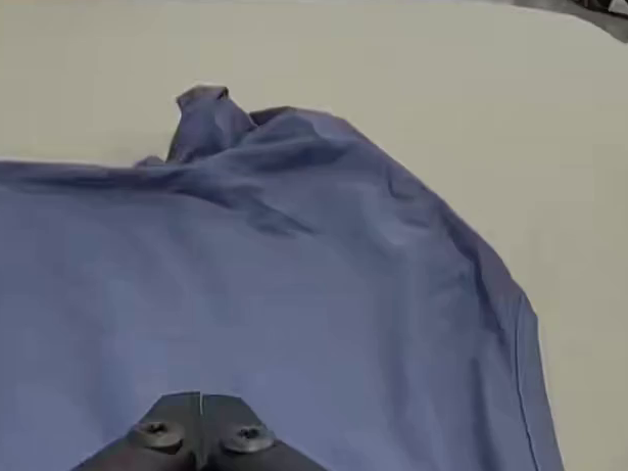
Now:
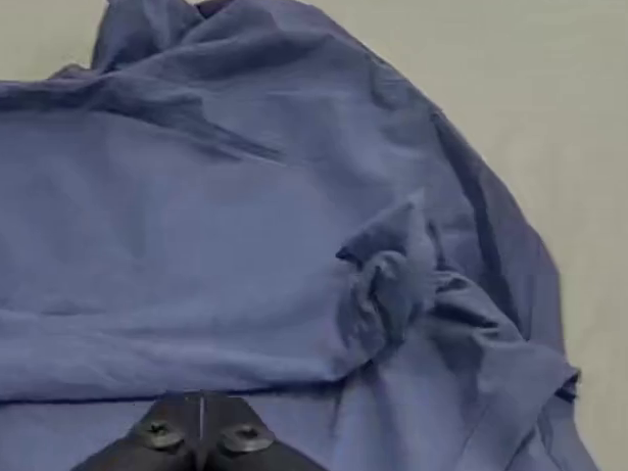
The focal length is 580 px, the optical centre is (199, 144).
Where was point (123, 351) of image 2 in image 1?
[211, 371]
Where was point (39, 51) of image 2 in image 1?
[114, 142]
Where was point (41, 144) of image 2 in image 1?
[128, 218]
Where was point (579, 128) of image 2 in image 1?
[557, 215]
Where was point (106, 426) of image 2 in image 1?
hidden
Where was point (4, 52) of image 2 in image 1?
[82, 142]
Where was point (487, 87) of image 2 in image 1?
[482, 184]
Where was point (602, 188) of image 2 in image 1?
[575, 260]
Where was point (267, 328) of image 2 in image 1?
[319, 356]
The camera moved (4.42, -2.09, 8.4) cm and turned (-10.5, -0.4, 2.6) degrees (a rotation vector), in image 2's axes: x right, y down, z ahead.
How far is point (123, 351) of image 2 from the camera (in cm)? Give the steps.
Same point in image 1: (211, 371)
Lens distortion: too large to triangulate
Depth by eye ≈ 23.0 cm
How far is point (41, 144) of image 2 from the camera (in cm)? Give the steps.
Same point in image 1: (128, 218)
Lens distortion: small
Corrected for the turn = (128, 218) rotated by (10.5, 0.4, -2.6) degrees = (134, 114)
Shift in x = 134 − 41 = 93 px
Pixels from centre = 134 − 199 = -65 px
Depth = (focal length × move right − pixels from centre × move ahead) ÷ shift = (580 × 4.42 − (-65) × 8.4) ÷ 93 = (2563.6 − (-546)) ÷ 93 = 3109.6 ÷ 93 = 33.4 cm
